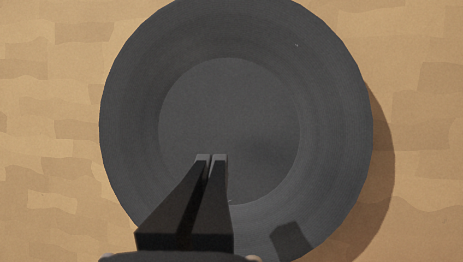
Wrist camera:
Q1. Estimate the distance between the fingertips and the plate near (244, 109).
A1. About 56 mm straight-line.

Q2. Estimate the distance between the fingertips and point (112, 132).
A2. About 97 mm straight-line.

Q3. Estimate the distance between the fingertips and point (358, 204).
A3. About 99 mm straight-line.

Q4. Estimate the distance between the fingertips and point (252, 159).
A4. About 50 mm straight-line.

